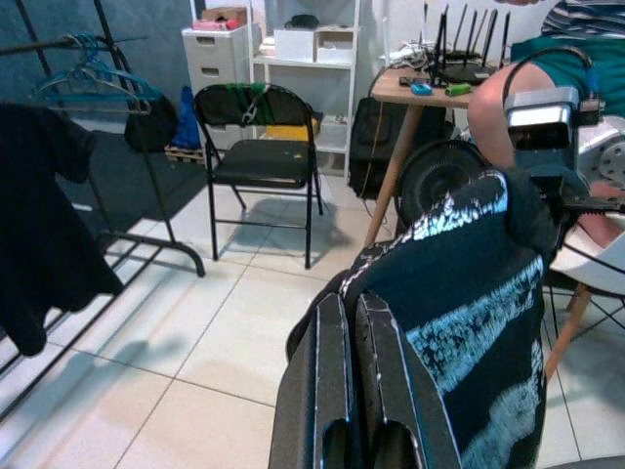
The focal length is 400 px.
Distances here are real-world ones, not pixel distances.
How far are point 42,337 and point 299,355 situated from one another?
3.615 feet

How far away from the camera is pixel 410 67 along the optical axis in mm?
1464

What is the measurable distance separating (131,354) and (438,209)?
53.58 inches

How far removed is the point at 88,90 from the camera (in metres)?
1.074

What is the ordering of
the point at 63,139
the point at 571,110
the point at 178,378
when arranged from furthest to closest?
the point at 178,378 > the point at 63,139 > the point at 571,110

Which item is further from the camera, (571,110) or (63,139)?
(63,139)

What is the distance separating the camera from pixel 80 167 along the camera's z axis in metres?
0.906

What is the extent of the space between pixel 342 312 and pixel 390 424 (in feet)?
0.095

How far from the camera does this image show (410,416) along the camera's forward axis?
6.5 cm

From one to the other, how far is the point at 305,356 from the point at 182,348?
1346mm

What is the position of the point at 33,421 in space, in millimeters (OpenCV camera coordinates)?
(-773, 518, 1085)

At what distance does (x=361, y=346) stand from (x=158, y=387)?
49.69 inches

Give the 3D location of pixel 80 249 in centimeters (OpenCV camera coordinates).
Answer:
(-55.8, 3.9, 93.9)

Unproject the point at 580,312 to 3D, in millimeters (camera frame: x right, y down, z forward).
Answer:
(681, 202, 1004)

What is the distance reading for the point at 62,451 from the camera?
1.010 meters

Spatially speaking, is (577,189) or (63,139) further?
(63,139)

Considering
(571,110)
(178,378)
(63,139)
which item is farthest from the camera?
(178,378)

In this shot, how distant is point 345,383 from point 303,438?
0.039 ft

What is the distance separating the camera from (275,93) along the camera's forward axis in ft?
4.040

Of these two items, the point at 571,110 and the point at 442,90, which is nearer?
the point at 571,110

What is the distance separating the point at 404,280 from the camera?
12.1 cm

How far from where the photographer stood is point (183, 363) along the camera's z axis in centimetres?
124.3

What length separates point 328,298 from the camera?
94 millimetres
